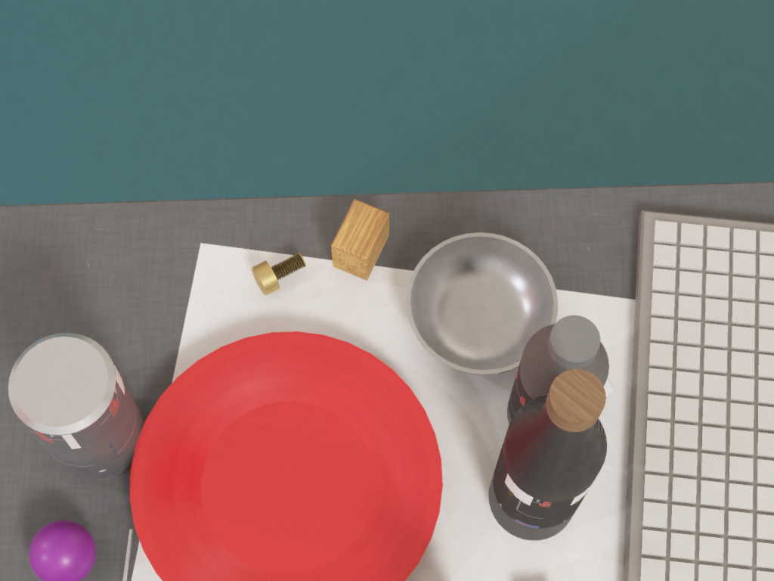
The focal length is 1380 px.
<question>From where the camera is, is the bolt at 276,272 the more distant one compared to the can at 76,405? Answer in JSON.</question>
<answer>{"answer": true}</answer>
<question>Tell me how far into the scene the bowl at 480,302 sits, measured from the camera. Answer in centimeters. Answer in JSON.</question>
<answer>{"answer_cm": 99.2}</answer>
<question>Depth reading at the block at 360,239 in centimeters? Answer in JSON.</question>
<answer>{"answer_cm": 96.9}</answer>
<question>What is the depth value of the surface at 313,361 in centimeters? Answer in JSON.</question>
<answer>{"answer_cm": 96.3}</answer>
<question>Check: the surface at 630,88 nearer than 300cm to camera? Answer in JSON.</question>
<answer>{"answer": true}</answer>
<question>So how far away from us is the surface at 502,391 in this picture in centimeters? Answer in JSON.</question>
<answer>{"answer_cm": 97.2}</answer>
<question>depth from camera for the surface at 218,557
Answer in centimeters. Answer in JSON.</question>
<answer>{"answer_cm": 92.1}</answer>
